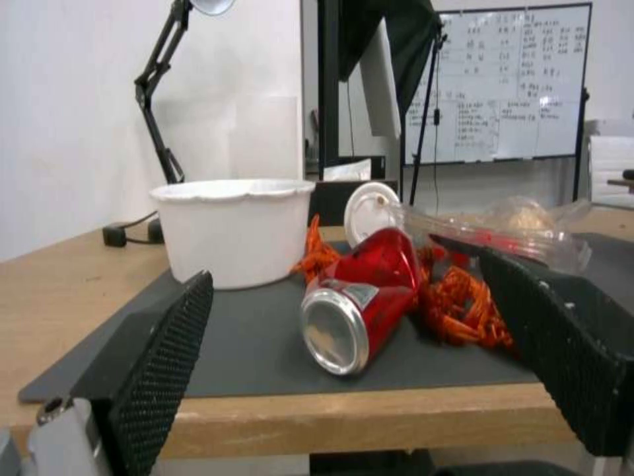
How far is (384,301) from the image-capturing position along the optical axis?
9.50 inches

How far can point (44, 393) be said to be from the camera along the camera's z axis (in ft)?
0.766

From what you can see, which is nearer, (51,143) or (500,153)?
(51,143)

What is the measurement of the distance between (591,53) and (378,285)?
3073 mm

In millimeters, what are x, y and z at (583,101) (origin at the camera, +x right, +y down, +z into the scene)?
(1999, -784, 2379)

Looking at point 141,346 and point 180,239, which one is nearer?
point 141,346

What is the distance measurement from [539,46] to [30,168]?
9.698 feet

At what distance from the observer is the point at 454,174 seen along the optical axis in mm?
2658

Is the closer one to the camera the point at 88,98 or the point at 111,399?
the point at 111,399

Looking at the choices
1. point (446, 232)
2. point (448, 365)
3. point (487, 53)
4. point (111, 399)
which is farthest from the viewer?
point (487, 53)

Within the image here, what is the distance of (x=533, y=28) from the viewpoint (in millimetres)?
2308

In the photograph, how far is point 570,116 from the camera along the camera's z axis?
94.81 inches

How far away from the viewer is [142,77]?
70.2 cm

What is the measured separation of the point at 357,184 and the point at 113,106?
0.625 metres

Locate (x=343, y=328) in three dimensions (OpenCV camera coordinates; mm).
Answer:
(20, 45, 223)

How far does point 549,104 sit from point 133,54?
108.72 inches

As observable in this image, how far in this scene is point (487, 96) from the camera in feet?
7.857

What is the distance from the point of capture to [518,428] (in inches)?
8.22

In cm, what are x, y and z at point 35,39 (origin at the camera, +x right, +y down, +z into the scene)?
(-67.6, -36.6, 77.5)

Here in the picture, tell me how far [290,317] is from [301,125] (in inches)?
21.08

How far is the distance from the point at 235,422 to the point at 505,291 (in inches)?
6.83

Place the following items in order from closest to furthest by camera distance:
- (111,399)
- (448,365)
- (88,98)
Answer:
(111,399)
(448,365)
(88,98)

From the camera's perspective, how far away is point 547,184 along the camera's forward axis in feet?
8.714
